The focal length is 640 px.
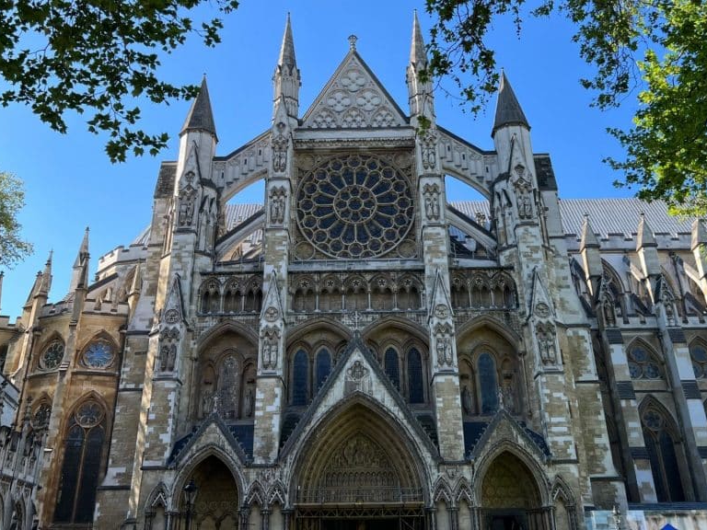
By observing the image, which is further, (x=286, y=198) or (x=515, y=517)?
(x=286, y=198)

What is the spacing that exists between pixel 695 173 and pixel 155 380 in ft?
57.5

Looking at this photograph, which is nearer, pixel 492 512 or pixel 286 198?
pixel 492 512

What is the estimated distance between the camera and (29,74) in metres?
9.61

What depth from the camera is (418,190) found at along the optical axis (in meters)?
25.5

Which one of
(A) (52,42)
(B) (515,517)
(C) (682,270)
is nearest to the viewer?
(A) (52,42)

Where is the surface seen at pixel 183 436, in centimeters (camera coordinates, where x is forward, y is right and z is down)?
(2184, -583, 589)

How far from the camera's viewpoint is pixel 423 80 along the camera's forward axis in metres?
10.3

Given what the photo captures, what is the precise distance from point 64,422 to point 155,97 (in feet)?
67.2

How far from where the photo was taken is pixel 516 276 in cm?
2382

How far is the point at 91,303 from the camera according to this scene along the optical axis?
29.1 m

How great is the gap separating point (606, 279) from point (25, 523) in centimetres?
3097

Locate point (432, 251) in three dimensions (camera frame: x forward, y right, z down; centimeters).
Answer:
(2386, 295, -50)

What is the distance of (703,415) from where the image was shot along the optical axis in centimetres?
2820

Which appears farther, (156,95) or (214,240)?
(214,240)

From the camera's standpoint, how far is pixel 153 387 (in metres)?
21.9

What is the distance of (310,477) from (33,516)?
8196mm

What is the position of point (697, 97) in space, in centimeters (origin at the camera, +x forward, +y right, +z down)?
(1211, 656, -319)

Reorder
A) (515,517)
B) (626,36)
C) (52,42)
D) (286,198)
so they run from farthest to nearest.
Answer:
(286,198) > (515,517) > (626,36) > (52,42)

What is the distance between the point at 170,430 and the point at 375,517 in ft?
24.1

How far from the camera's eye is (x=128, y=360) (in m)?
23.8

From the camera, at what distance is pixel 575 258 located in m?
38.1

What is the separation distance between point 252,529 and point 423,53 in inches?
813
